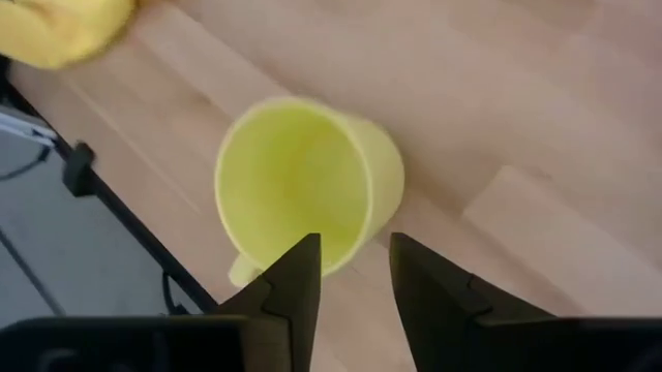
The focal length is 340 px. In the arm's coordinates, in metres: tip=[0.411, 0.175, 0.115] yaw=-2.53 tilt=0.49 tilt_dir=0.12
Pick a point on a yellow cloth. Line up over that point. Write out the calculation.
Yellow cloth: at (54, 30)
Where the gripper would land: (425, 194)
Gap right in the picture ≈ -0.350 m
Gap up in the picture ≈ 0.139 m
Picture right, in the arm's axes = (cos(yaw), sin(yaw)) = (cos(-2.53), sin(-2.53)) = (-0.819, -0.574)
Picture up, in the arm's axes = (-sin(yaw), cos(yaw)) = (0.574, -0.819)
Move = gap right × picture right + gap up × picture up = -0.350 × (-0.819, -0.574) + 0.139 × (0.574, -0.819) = (0.366, 0.087) m
Target = tip + move = (0.411, 0.175) + (0.366, 0.087) = (0.777, 0.262) m
Distance to move = √(0.366² + 0.087²) = 0.376 m
Lined up before the move (within 0.02 m)? 0.376 ≥ 0.02, so no
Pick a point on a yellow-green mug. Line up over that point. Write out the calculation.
Yellow-green mug: at (311, 169)
Where the gripper would land: (425, 194)
Gap right in the picture ≈ -0.080 m
Gap up in the picture ≈ 0.013 m
Picture right, in the arm's axes = (cos(yaw), sin(yaw)) = (cos(-2.53), sin(-2.53)) = (-0.819, -0.574)
Picture up, in the arm's axes = (-sin(yaw), cos(yaw)) = (0.574, -0.819)
Move = gap right × picture right + gap up × picture up = -0.080 × (-0.819, -0.574) + 0.013 × (0.574, -0.819) = (0.073, 0.035) m
Target = tip + move = (0.411, 0.175) + (0.073, 0.035) = (0.484, 0.210) m
Distance to move = √(0.073² + 0.035²) = 0.081 m
Lined up before the move (within 0.02 m)? 0.081 ≥ 0.02, so no
